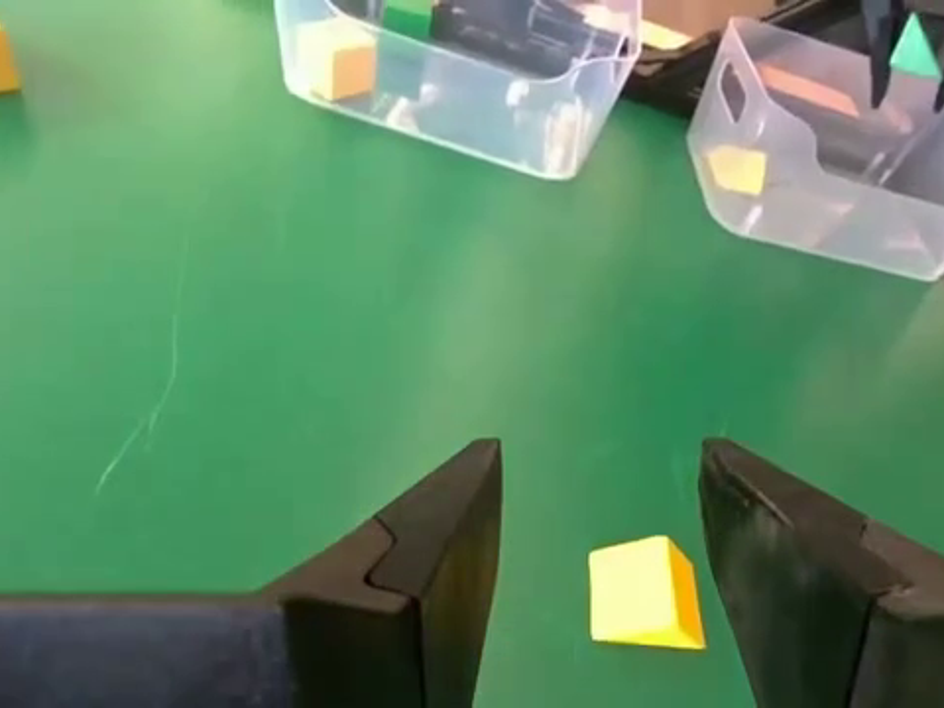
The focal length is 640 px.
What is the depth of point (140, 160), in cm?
28.9
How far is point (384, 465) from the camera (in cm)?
22.8
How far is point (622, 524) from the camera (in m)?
0.241
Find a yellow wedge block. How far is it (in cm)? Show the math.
Pixel: (644, 589)
Endpoints: (647, 537), (647, 646)
Size in pixels = 646 - 537 = 109 px
Actual size ≈ 3.4 cm
Depth = focal length × actual size / size in pixels = 640 × 3.4 / 109 = 20.0 cm
